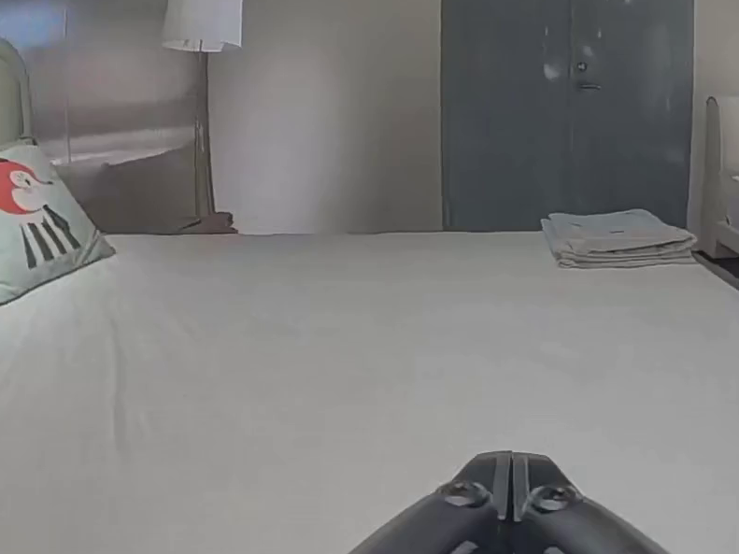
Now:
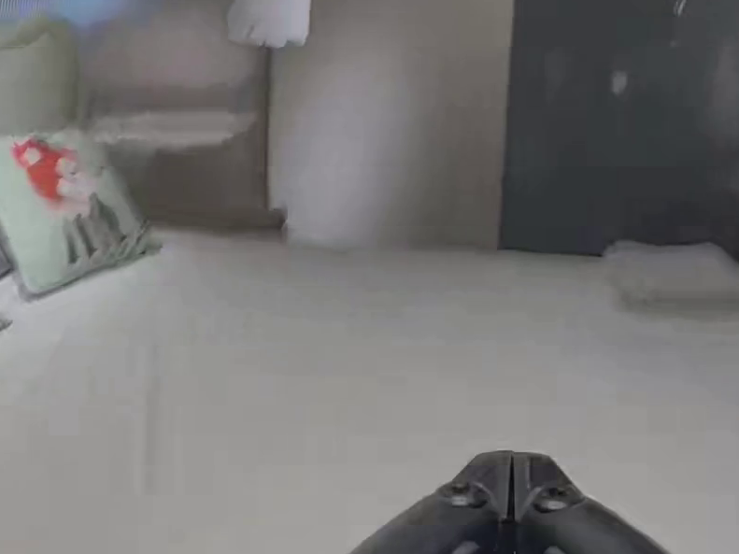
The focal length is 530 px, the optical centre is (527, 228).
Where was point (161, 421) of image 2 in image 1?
[128, 395]
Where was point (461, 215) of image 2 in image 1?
[402, 204]
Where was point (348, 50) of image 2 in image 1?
[280, 61]
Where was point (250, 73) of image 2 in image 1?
[187, 88]
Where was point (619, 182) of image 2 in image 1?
[557, 167]
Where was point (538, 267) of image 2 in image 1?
[478, 242]
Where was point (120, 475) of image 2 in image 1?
[94, 443]
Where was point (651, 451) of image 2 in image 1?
[589, 379]
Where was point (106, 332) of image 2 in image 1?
[69, 329]
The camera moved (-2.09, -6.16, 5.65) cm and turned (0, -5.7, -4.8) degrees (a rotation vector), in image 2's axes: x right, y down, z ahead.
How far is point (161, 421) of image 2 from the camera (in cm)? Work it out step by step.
Match in image 1: (128, 395)
Lens distortion: too large to triangulate
Estimated depth ≈ 50.3 cm
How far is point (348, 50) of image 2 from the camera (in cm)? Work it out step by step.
Match in image 1: (280, 61)
Lens distortion: too large to triangulate
Estimated depth ≈ 270.7 cm
